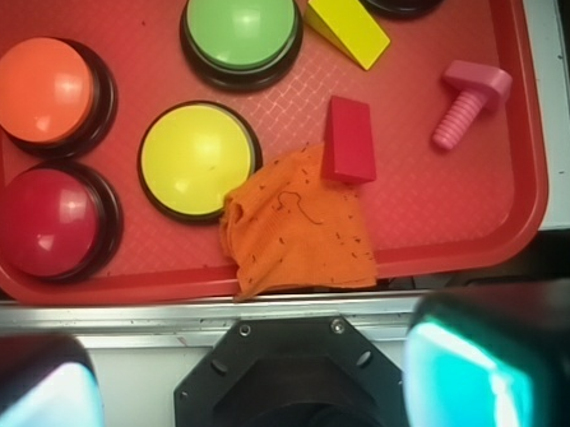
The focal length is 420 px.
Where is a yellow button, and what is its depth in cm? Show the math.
Pixel: (195, 157)
Endpoints: (155, 205), (233, 112)
Size in the image = √((233 - 155)² + (205 - 112)²) = 121 px
Physical size ≈ 7.9 cm
Distance = focal length · physical size / size in the image = 420 · 7.9 / 121 = 27.4 cm
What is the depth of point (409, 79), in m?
0.305
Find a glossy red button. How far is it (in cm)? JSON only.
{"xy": [50, 221], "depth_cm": 26.2}
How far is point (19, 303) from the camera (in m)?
0.291
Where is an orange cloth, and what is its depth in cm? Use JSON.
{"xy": [297, 224], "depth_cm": 27.3}
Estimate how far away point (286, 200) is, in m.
0.281
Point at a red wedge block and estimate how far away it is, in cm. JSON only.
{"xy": [351, 139], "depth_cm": 28.4}
